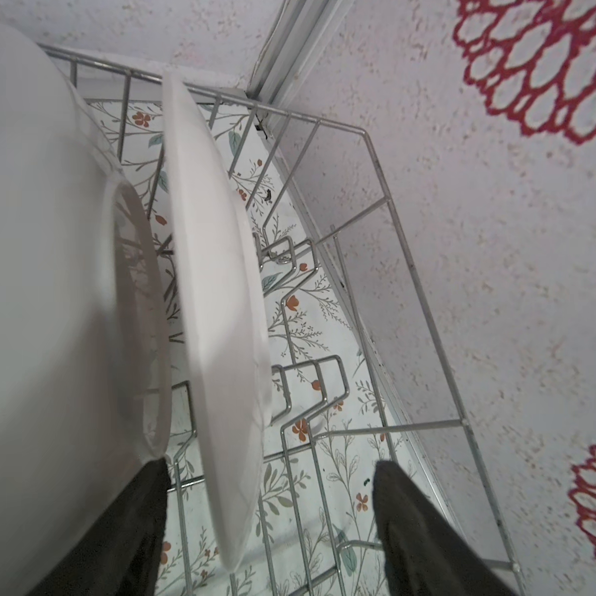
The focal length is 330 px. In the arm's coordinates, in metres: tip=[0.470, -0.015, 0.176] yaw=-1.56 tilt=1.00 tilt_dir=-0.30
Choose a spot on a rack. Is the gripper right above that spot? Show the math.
Rack: at (284, 253)
Going straight down, the gripper lands at: (258, 480)
Gap right in the picture: about 0.088 m
Gap up in the picture: about 0.182 m
Picture right, in the arm's axes = (cos(yaw), sin(yaw)) = (cos(-1.56), sin(-1.56)) = (0.011, -1.000)
Picture up, in the arm's axes = (-sin(yaw), cos(yaw)) = (1.000, 0.011)
Move = gap right * picture right + gap up * picture up = 0.088 * (0.011, -1.000) + 0.182 * (1.000, 0.011) = (0.183, -0.086) m
New position = tip + move = (0.470, -0.015) + (0.183, -0.086) = (0.653, -0.101) m
Length of the move = sqrt(0.183^2 + (-0.086)^2) = 0.202 m
Lined up (within 0.02 m)? 0.202 >= 0.02, so no
